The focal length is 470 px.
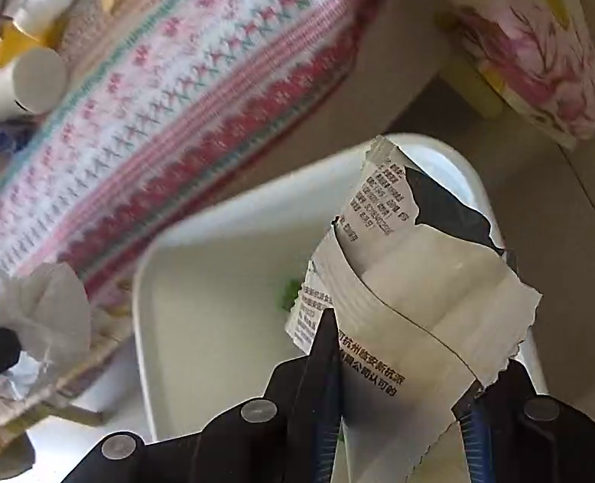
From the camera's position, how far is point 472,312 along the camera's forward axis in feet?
0.279

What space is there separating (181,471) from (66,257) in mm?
245

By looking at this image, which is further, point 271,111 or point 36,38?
point 36,38

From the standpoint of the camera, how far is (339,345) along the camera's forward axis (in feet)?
0.351

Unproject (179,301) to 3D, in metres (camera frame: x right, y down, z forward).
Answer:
(-0.082, 0.041, 0.316)

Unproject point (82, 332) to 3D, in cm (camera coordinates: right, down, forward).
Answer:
(-9.8, 4.1, 19.4)

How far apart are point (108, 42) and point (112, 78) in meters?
0.045

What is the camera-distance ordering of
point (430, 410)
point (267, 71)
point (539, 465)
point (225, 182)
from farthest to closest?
point (225, 182) > point (267, 71) > point (430, 410) > point (539, 465)

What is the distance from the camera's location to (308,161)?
0.302 meters

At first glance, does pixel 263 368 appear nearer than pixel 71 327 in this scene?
No

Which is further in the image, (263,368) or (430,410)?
(263,368)

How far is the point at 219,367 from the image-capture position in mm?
330

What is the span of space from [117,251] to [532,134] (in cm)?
40.6

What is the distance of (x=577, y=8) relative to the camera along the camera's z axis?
29.6 centimetres

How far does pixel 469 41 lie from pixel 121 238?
0.294 metres

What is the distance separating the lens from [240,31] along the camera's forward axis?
0.726 ft

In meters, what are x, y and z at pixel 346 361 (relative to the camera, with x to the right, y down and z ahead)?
(0.010, 0.027, 0.105)

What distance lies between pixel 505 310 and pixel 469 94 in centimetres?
40.7

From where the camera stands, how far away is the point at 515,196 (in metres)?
0.438

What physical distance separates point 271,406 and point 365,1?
7.67 inches

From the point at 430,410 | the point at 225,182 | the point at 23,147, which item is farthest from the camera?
the point at 23,147

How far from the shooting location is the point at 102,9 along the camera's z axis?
338 mm

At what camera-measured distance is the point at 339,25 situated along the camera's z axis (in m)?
0.207
